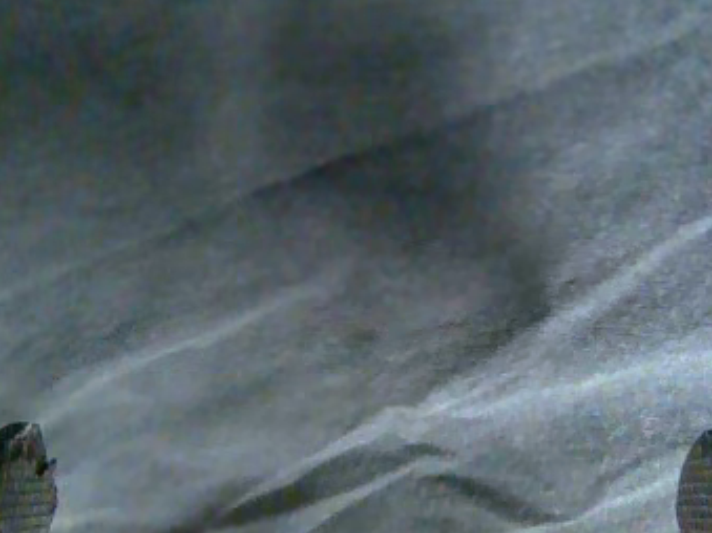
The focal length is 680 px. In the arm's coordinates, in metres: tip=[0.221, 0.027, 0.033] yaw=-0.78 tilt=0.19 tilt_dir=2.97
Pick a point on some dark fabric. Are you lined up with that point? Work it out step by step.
Dark fabric: at (383, 173)
Where the gripper would land: (403, 272)
Offset right in the picture ≈ -0.004 m
Offset up in the picture ≈ 0.021 m
Picture right, in the arm's axes = (cos(yaw), sin(yaw)) = (cos(-0.78), sin(-0.78)) = (0.711, -0.703)
Picture up, in the arm's axes = (-sin(yaw), cos(yaw)) = (0.703, 0.711)
Move = offset right * picture right + offset up * picture up = -0.004 * (0.711, -0.703) + 0.021 * (0.703, 0.711) = (0.012, 0.018) m
Target = tip + move = (0.221, 0.027) + (0.012, 0.018) = (0.233, 0.045) m
Length of the move = sqrt(0.012^2 + 0.018^2) = 0.022 m
Lined up (within 0.02 m)? 0.022 >= 0.02, so no
